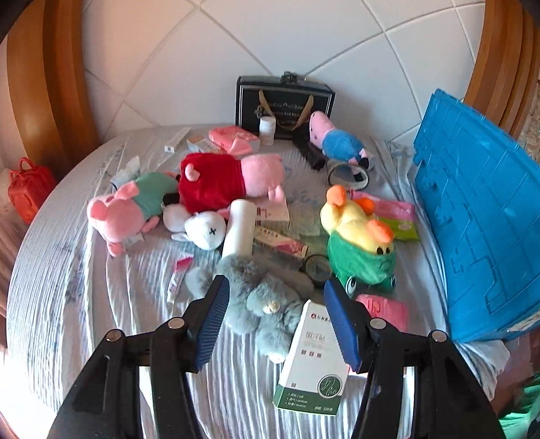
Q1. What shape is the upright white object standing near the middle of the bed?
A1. A cylinder

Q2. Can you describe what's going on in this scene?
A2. A bed with a pale, striped sheet is covered with colourful stuffed toys and assorted small items, including a white and green box. A black case sits near the padded white headboard, and a large blue box-like object stands on the right. Two dark gripper fingers reach in from the bottom of the view.

Q3. Tell me if the white quilted headboard seen at <276, 36> is farther away than the green-and-white box seen at <311, 362>. True or false?
A3. true

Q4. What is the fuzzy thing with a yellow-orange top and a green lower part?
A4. It is a stuffed toy.

Q5. The spot seen at <358, 233> closer than 5 inches to the lens? True or false?
A5. false

